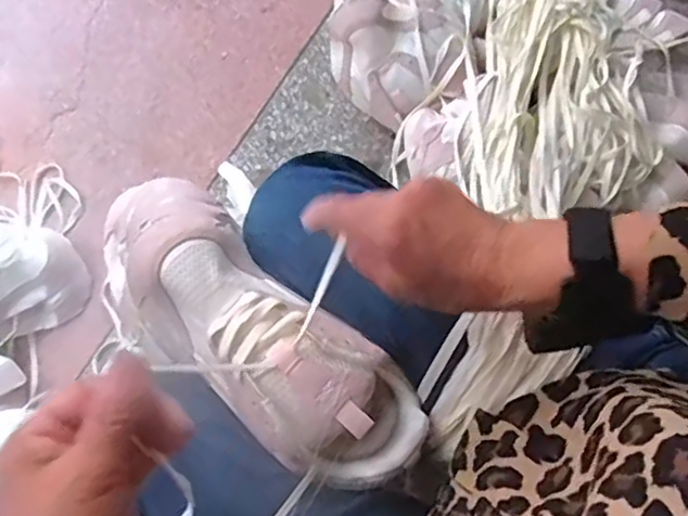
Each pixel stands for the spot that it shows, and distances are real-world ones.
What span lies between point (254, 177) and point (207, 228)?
52.6 cm

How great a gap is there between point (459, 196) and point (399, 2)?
1.947ft

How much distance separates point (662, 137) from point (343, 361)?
0.623 metres

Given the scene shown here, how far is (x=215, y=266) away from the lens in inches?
19.12

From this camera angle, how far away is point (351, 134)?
40.29 inches

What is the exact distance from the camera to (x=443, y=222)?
0.384m

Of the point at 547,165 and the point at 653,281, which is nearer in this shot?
the point at 653,281

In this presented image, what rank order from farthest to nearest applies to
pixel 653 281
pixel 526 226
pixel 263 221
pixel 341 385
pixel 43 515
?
pixel 263 221 → pixel 341 385 → pixel 526 226 → pixel 653 281 → pixel 43 515

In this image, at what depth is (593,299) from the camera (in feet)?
1.340

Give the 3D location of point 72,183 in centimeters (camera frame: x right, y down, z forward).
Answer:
(-40.0, -10.9, 100.7)

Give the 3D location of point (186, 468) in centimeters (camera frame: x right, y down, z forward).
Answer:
(-10.8, 14.5, 46.9)

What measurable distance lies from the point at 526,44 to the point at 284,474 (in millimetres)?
652

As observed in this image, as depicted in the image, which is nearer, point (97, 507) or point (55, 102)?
point (97, 507)

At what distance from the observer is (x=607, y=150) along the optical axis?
867 millimetres

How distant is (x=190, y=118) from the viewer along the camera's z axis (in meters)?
1.033

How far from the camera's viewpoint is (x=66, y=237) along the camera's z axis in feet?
3.167

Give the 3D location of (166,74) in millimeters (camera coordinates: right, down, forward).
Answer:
(-273, -283, 1053)

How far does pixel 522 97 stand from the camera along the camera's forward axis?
85.4cm

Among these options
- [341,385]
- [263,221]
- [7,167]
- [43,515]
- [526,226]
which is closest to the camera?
[43,515]

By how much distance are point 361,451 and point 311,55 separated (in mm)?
732

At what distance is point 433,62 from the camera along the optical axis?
900 mm

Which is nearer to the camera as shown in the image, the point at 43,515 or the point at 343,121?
the point at 43,515

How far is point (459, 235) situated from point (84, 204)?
29.75 inches
